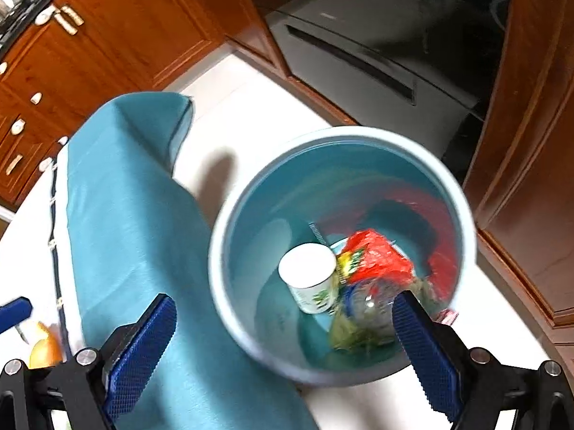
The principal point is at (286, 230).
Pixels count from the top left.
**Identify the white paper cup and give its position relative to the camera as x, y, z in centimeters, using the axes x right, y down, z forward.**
(3.3, 6.9, 35.8)

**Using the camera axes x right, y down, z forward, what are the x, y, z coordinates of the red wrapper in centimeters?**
(12.4, 5.2, 37.3)

